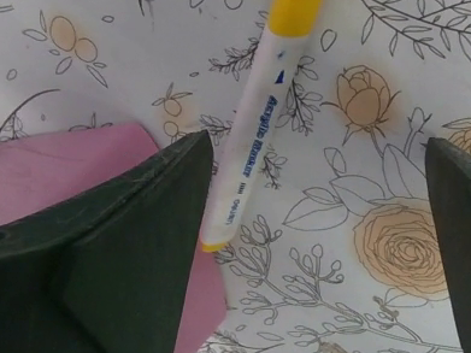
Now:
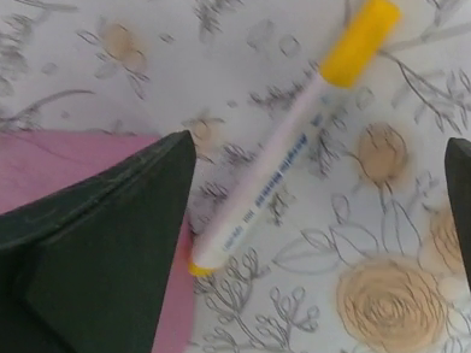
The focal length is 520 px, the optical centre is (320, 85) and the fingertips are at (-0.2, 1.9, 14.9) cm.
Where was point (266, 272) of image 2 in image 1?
[280, 235]
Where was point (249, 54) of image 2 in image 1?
[195, 18]
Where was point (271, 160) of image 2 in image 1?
[247, 128]
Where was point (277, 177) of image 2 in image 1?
[258, 144]
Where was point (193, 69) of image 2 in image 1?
[144, 45]
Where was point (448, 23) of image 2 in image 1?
out of view
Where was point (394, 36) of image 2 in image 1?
out of view
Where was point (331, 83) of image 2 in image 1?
[286, 36]
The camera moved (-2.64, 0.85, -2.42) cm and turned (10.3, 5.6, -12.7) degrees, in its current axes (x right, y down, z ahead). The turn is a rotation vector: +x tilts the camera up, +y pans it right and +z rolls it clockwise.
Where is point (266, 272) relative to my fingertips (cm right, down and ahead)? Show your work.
In image 1: (280, 235)
Lens distortion: small
Without the rotation = (280, 235) rotated by (-10.3, -5.6, 12.7) degrees = (178, 326)
Parallax in x = 178 - 266 = -88 px
Pixels from centre = 178 - 320 = -142 px
Depth = (focal length × move right - pixels from centre × move ahead) / parallax = (520 × (-2.64) - (-142) × (-2.42)) / (-88) = (-1372.8 - 343.64) / (-88) = -1716.44 / (-88) = 19.5 cm
Right of the camera = (x - centre x) × depth / focal length = (266 - 320) × 19.5 / 520 = -2.0 cm
Down from the camera = (y - centre y) × depth / focal length = (272 - 85) × 19.5 / 520 = 7.0 cm
Offset = (right, down, depth) - fingertips = (-2.0, 7.0, 19.5) - (-0.2, 1.9, 14.9) = (-1.8, 5.1, 4.6) cm
If I closed now, would that point be between the fingertips? no
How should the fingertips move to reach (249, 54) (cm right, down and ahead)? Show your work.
In image 1: (195, 18)
Lens distortion: small
Without the rotation = (195, 18) rotated by (-10.3, -5.6, 12.7) degrees = (150, 79)
Parallax in x = 150 - 249 = -99 px
Pixels from centre = 150 - 320 = -170 px
Depth = (focal length × move right - pixels from centre × move ahead) / parallax = (520 × (-2.64) - (-170) × (-2.42)) / (-99) = (-1372.8 - 411.4) / (-99) = -1784.2 / (-99) = 18.0 cm
Right of the camera = (x - centre x) × depth / focal length = (249 - 320) × 18.0 / 520 = -2.5 cm
Down from the camera = (y - centre y) × depth / focal length = (54 - 85) × 18.0 / 520 = -1.1 cm
Offset = (right, down, depth) - fingertips = (-2.5, -1.1, 18.0) - (-0.2, 1.9, 14.9) = (-2.3, -3.0, 3.1) cm
If I closed now, would that point be between the fingertips? no
